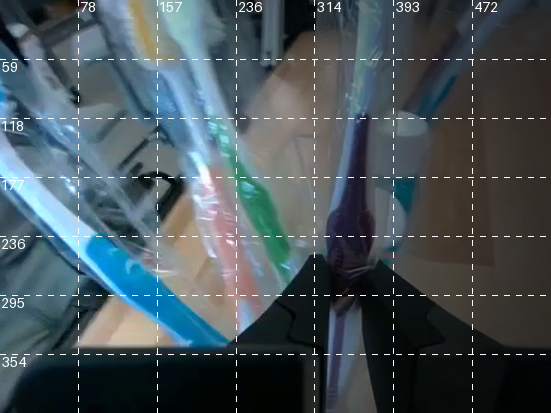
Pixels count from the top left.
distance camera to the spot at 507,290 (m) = 0.177
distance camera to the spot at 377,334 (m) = 0.079
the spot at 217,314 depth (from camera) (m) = 0.218
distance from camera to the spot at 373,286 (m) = 0.082
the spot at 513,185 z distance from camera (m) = 0.225
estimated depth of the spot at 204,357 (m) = 0.036
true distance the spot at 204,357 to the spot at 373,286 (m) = 0.055
